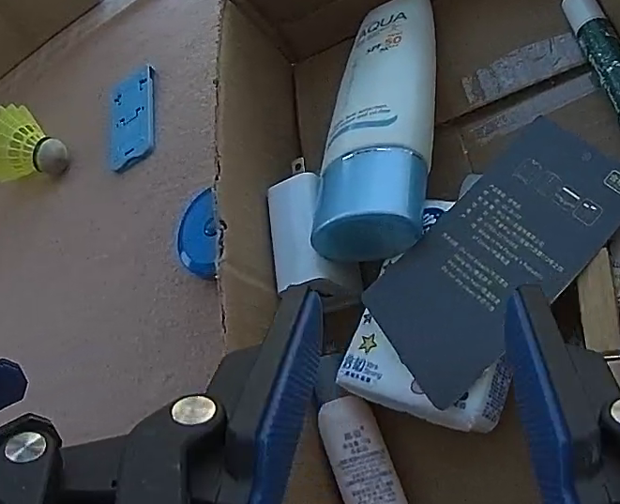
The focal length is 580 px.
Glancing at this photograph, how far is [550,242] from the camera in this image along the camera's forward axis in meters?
0.17

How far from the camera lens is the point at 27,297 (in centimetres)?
37.9

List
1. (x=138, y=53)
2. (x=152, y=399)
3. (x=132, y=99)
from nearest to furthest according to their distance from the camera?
(x=152, y=399) → (x=132, y=99) → (x=138, y=53)

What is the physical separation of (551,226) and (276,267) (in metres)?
0.10

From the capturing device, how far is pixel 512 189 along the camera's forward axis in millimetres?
186

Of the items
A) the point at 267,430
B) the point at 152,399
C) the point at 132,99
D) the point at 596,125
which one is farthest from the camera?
the point at 132,99

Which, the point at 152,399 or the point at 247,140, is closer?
the point at 247,140

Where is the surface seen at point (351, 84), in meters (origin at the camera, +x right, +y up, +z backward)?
(0.017, 0.070, -0.235)

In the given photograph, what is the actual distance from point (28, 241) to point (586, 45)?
0.39 meters

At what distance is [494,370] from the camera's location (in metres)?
0.17

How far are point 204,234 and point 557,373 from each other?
0.22 metres

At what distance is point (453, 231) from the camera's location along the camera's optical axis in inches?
7.45

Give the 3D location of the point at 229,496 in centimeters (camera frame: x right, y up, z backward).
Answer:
(-1.2, -3.3, -7.4)

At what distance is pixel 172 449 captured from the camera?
0.254ft

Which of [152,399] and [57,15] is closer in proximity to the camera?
[152,399]

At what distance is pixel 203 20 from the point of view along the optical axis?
1.268 feet

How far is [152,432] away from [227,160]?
0.525 feet

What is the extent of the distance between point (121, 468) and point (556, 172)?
0.16 m

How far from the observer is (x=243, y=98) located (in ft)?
0.83

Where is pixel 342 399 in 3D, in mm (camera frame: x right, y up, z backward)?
(10, -52, -202)

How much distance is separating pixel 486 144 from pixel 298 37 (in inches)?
4.85

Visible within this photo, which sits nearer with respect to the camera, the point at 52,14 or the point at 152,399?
the point at 152,399

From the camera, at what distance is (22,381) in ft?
0.73
